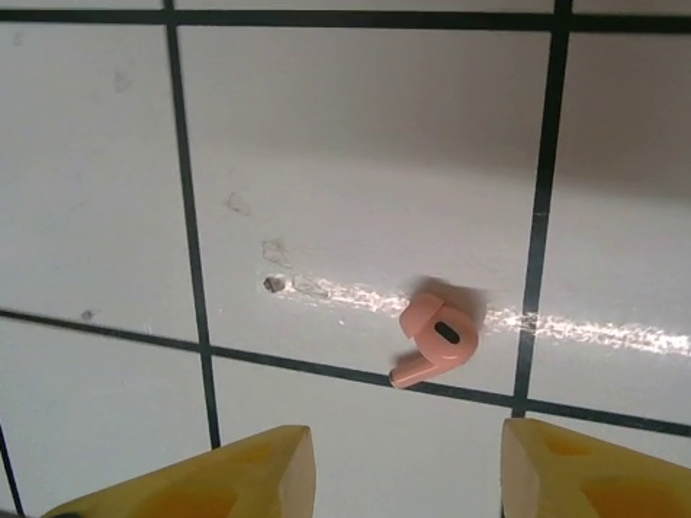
Q1. If the image's left-right axis were kept as is, which side of the tile seen at (55, 163) would the pink earbud seen at (443, 331) be on: right or left?
A1. Right

Q2. Which way would a fan aimed from the tile seen at (55, 163) at the pink earbud seen at (443, 331) push the air, right or left as seen by the camera?
A2. Right

Q3. In a coordinate system for this image where y increases upward, would the pink earbud seen at (443, 331) get a lower y value than the tile seen at (55, 163)?
A3. Yes

